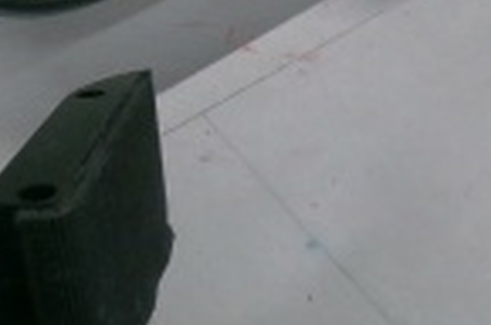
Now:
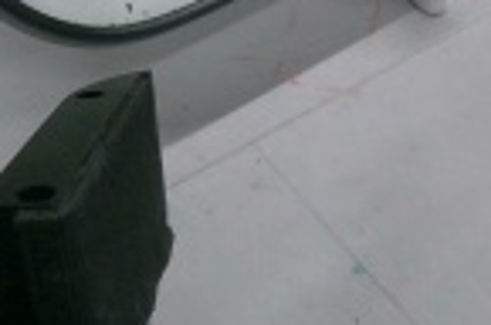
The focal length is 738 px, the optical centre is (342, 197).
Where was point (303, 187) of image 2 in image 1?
[255, 160]
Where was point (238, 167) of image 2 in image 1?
[188, 140]
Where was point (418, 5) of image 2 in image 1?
out of view
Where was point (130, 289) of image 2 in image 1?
on the gripper
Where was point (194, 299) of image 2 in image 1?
hidden
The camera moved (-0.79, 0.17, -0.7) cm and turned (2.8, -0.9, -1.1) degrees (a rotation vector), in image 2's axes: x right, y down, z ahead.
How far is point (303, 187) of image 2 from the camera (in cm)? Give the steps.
Match in image 1: (255, 160)
Lens distortion: small
Without the rotation = (255, 160) rotated by (-2.8, 0.9, 1.1) degrees = (267, 195)
Disparity in x = 267 - 303 = -36 px
Pixels from centre = 267 - 342 = -75 px
Depth = (focal length × move right - pixels from centre × move ahead) / disparity = (738 × (-0.79) - (-75) × (-0.7)) / (-36) = (-583.02 - 52.5) / (-36) = -635.52 / (-36) = 17.7 cm
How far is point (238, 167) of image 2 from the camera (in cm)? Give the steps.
Match in image 1: (188, 140)
Lens distortion: small
Without the rotation = (188, 140) rotated by (-2.8, 0.9, 1.1) degrees = (201, 173)
Disparity in x = 201 - 238 = -37 px
Pixels from centre = 201 - 342 = -141 px
Depth = (focal length × move right - pixels from centre × move ahead) / disparity = (738 × (-0.79) - (-141) × (-0.7)) / (-37) = (-583.02 - 98.7) / (-37) = -681.72 / (-37) = 18.4 cm
